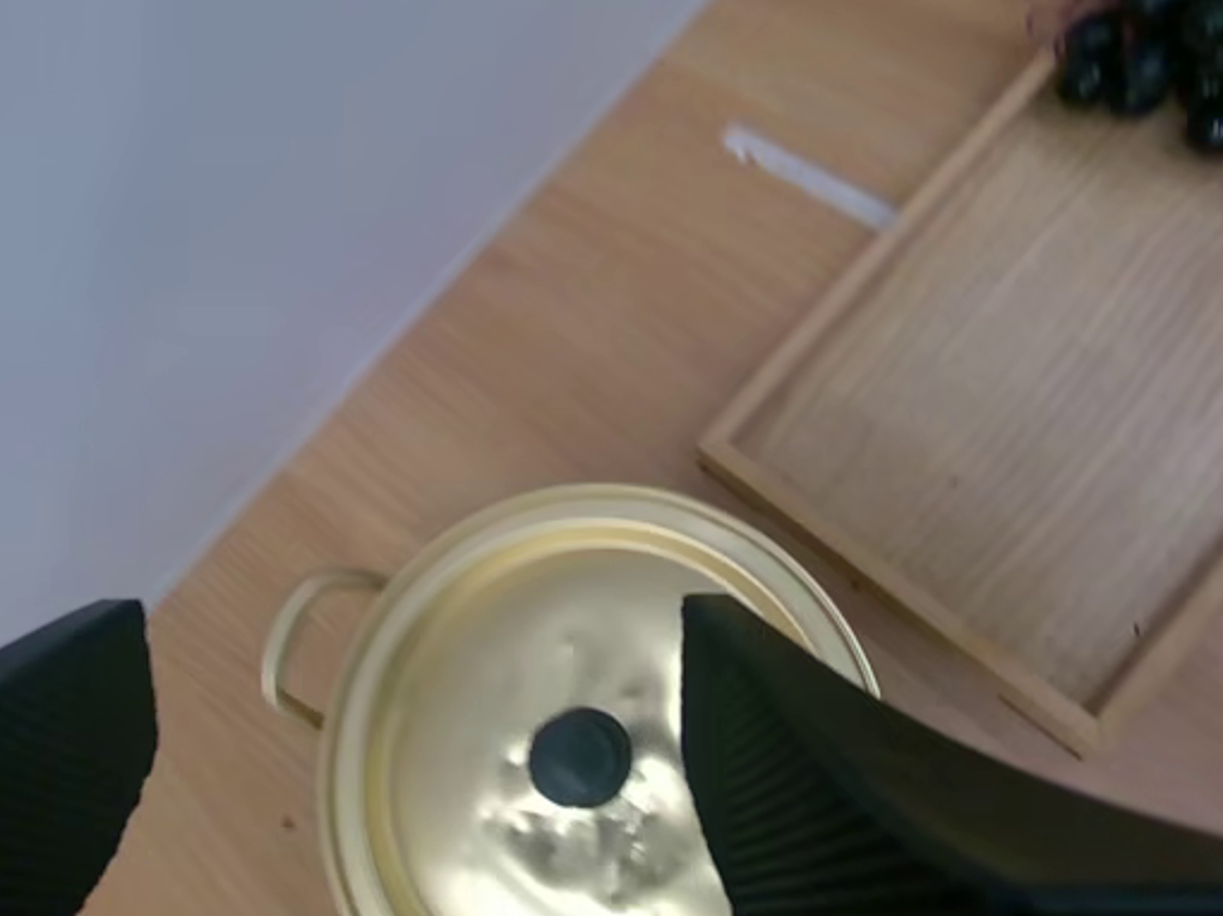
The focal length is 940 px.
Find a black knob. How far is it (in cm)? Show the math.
Position in the image: (581, 756)
Opposite edges: (580, 708), (580, 809)
Size in pixels = 809 - 708 = 101 px
Actual size: about 3.1 cm
Distance from the camera = focal length * actual size / size in pixels = 940 * 3.1 / 101 = 28.9 cm
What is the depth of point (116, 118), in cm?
26.8
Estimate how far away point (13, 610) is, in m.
0.350
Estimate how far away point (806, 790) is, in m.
0.076
